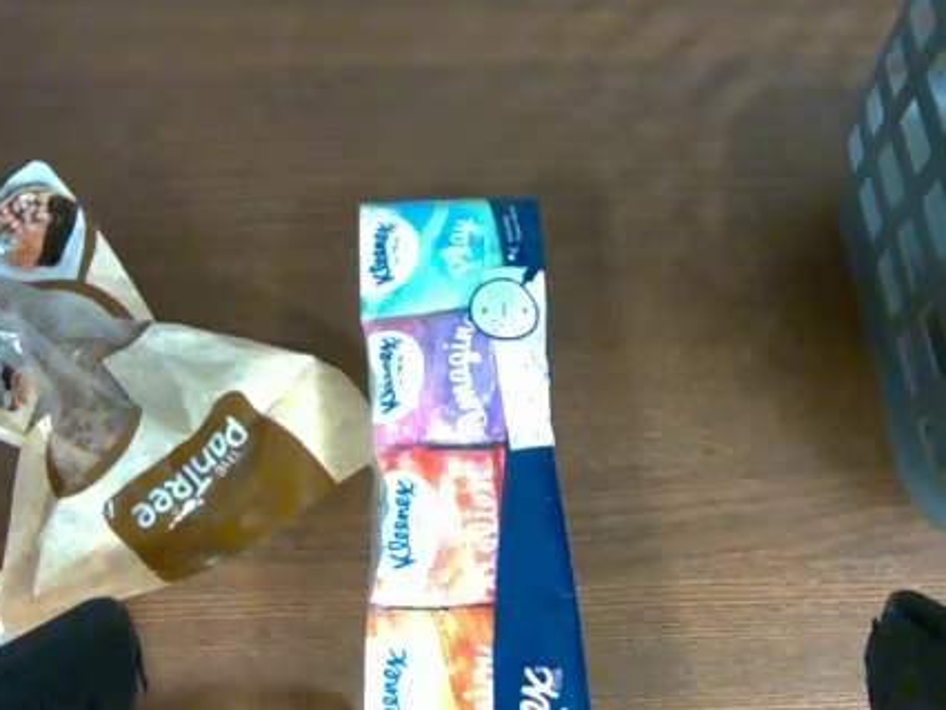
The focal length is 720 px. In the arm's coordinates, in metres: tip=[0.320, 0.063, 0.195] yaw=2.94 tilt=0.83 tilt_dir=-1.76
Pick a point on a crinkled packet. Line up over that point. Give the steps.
Crinkled packet: pixel (478, 684)
Spot straight below the gripper: (522, 656)
Gap right in the image ≈ -0.013 m
Gap up in the image ≈ -0.009 m
Image right, in the arm's axes = (cos(yaw), sin(yaw)) = (cos(2.94), sin(2.94)) = (-0.980, 0.200)
Image up, in the arm's axes = (-sin(yaw), cos(yaw)) = (-0.200, -0.980)
Move = gap right * image right + gap up * image up = -0.013 * (-0.980, 0.200) + (-0.009) * (-0.200, -0.980) = (0.015, 0.006) m
Goal = tip + move = (0.320, 0.063) + (0.015, 0.006) = (0.335, 0.069) m
Length of the move = sqrt(0.015^2 + 0.006^2) = 0.016 m
Lined up to begin with (within 0.02 m)? 0.016 < 0.02, so yes
